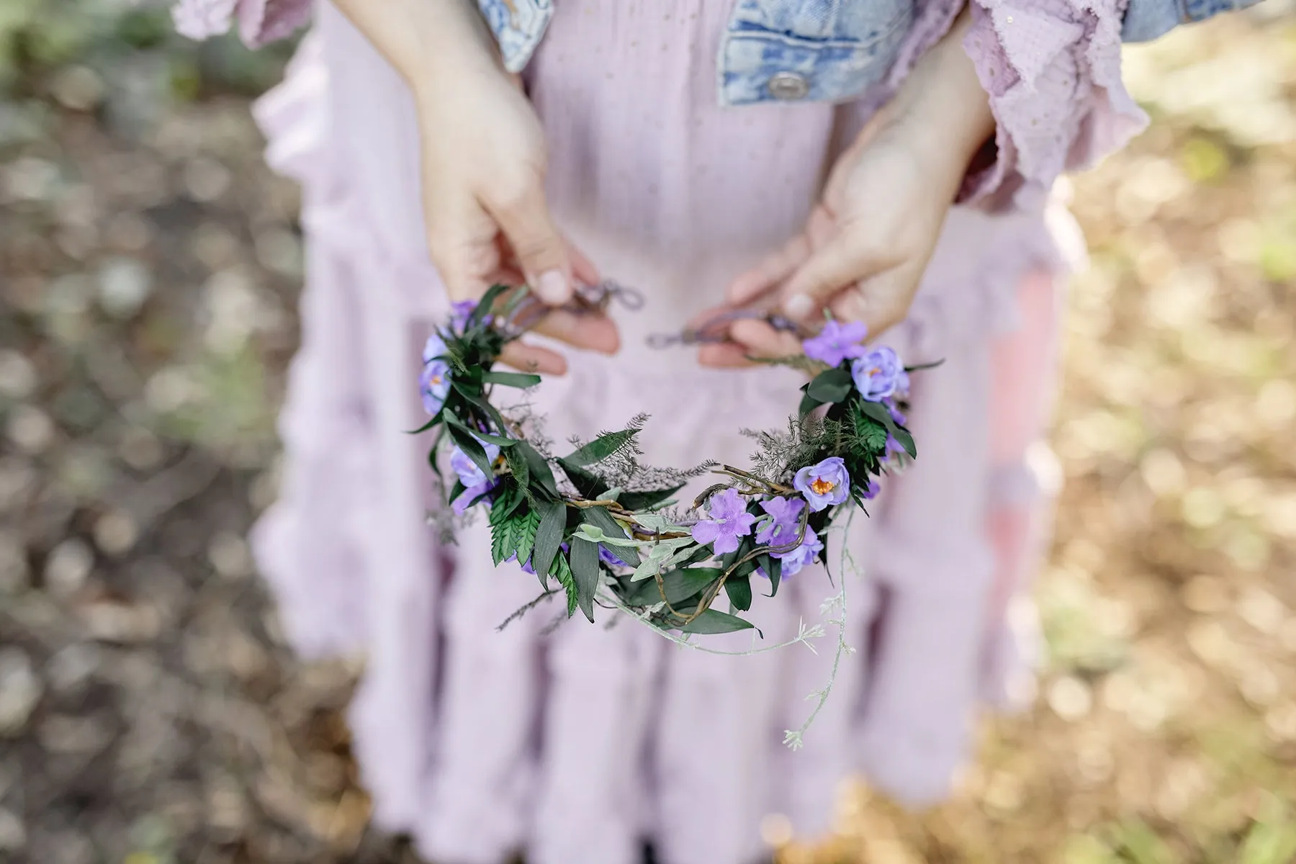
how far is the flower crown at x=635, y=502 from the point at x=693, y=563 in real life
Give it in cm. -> 3.4 cm or so.
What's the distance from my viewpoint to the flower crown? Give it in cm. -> Around 62.2 cm.
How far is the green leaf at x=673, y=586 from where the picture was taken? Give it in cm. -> The depth is 61.8 cm.
